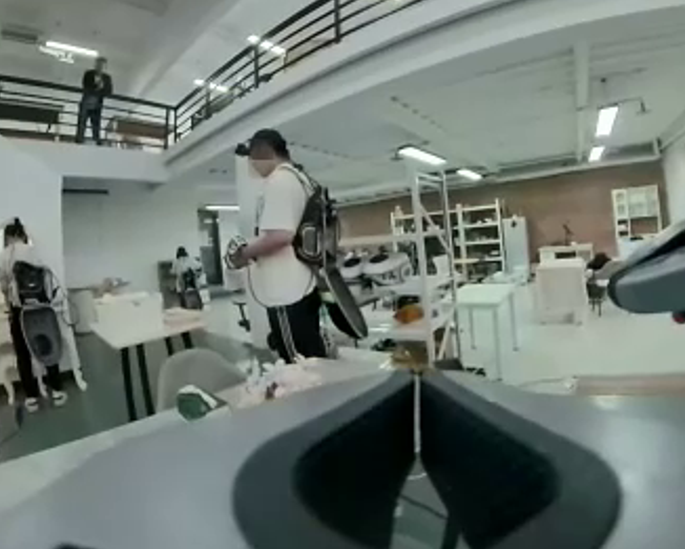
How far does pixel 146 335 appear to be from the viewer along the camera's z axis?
1759 millimetres

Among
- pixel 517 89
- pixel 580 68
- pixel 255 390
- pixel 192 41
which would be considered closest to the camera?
pixel 255 390

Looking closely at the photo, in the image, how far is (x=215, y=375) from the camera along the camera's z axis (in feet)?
4.432

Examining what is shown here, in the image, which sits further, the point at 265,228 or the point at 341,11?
the point at 341,11

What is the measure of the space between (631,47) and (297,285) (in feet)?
10.997

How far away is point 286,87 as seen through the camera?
270.6 centimetres

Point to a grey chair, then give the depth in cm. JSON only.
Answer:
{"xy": [198, 373], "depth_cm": 132.5}

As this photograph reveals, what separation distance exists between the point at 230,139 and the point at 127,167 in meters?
2.181

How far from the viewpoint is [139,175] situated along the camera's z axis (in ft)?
15.258

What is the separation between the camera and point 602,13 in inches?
41.48

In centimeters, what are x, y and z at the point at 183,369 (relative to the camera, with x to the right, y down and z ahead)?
(-65.2, 39.4, 129.5)

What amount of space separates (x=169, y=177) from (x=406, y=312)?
4540mm

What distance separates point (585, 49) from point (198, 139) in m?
4.470

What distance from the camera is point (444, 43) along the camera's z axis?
68.95 inches

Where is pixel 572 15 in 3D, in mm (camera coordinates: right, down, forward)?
(1328, -1552, 1171)

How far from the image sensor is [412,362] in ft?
9.525

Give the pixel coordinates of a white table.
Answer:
(112, 436)

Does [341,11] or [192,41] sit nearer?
[341,11]

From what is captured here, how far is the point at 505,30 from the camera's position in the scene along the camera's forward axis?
4.810ft
